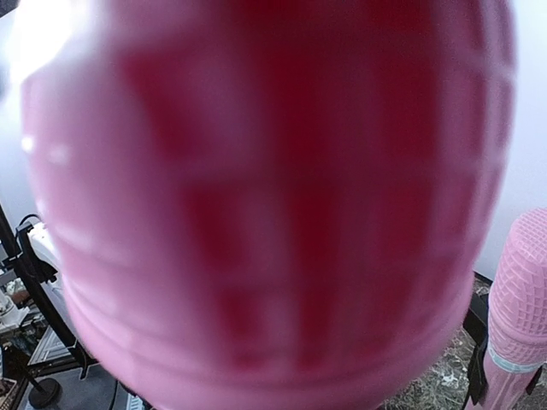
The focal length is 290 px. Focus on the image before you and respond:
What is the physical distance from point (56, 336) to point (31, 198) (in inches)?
22.92

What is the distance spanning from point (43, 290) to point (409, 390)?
2.714 feet

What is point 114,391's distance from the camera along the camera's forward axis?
53.1 centimetres

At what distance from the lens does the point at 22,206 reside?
525 millimetres

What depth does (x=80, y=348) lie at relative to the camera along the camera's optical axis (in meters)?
0.629

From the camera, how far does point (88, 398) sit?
51.5 centimetres

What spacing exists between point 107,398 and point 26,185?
1.737 ft

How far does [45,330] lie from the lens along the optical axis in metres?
0.893

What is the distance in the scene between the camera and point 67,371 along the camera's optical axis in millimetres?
616

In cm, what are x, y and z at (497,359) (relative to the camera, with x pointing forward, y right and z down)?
(9.7, 11.2, 7.4)

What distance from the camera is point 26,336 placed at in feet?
2.825

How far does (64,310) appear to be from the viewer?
0.597 metres

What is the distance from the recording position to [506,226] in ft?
1.508

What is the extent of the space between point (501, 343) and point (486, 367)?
2.7cm

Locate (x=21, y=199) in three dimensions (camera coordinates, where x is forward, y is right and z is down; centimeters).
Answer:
(52.1, -57.1, -1.5)

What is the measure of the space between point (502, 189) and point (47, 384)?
3.921ft

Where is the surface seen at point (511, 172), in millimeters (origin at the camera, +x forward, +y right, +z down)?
(415, 464, -62)
